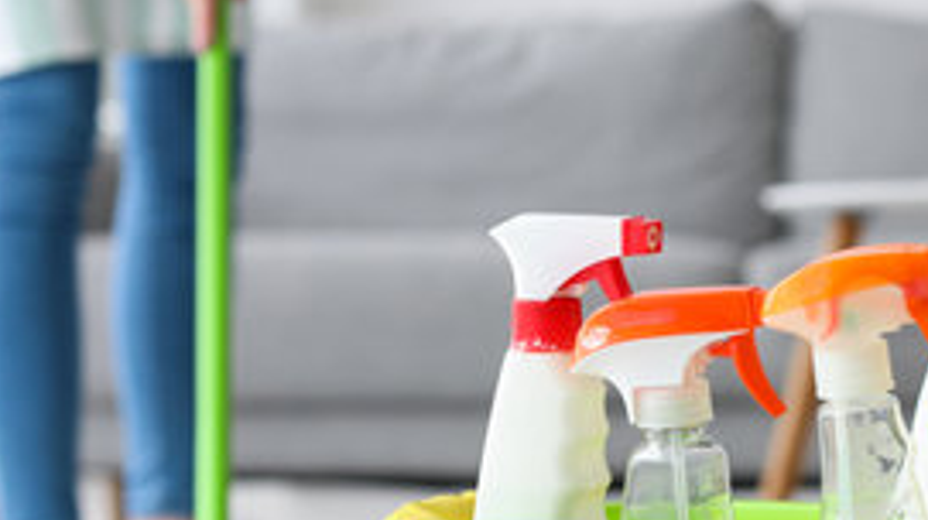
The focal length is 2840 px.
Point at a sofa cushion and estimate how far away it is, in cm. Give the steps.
Position in the image: (368, 313)
Endpoints: (87, 340), (737, 278)
Span in pixels = √((737 − 87)² + (340 − 278)²) = 653 px
Actual span ≈ 85.1 cm
Distance = focal length × actual span / span in pixels = 2840 × 85.1 / 653 = 370.1 cm
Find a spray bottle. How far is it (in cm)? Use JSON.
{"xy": [542, 378], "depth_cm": 152.8}
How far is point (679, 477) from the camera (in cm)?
151.9
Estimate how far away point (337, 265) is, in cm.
372.3
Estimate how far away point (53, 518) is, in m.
2.442
